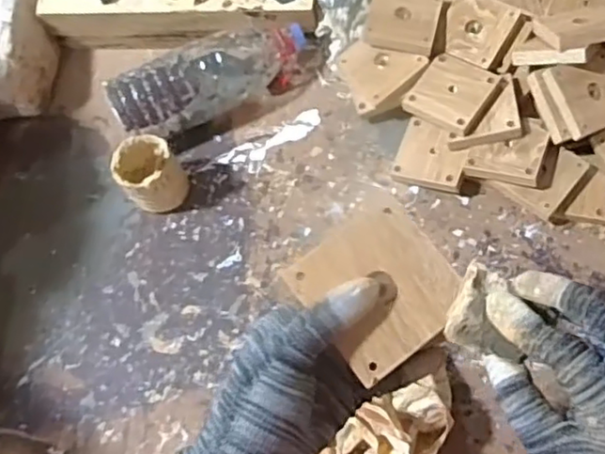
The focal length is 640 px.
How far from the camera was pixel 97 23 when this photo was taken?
82.6 cm

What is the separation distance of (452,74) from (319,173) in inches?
7.52

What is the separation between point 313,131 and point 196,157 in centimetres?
14.3

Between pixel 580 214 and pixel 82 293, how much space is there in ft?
1.823

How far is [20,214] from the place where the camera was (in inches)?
31.15

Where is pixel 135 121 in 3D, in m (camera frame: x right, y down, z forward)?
(-0.183, -0.118, 0.734)

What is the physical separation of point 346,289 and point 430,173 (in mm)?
386

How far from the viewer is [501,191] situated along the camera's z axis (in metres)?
0.688

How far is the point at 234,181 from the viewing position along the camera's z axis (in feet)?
2.508

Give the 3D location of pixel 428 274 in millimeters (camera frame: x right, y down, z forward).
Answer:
(74, 28, 364)

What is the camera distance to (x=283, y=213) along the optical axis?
0.739m

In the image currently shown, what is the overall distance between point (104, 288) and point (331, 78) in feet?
1.194

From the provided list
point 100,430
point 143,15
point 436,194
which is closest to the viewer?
point 100,430

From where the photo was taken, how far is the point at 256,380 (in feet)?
1.106

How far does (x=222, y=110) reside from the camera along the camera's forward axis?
78.8 centimetres

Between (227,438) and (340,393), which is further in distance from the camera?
(340,393)

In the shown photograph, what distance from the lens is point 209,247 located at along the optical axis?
0.733 metres

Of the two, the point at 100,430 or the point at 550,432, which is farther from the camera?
the point at 100,430

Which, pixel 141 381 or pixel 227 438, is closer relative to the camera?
pixel 227 438

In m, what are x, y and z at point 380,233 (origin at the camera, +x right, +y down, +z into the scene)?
(0.046, 0.004, 0.370)

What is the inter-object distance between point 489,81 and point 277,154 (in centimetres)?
26.4

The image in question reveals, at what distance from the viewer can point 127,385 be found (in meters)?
0.677

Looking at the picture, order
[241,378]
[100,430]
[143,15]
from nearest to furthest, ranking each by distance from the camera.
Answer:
[241,378]
[100,430]
[143,15]
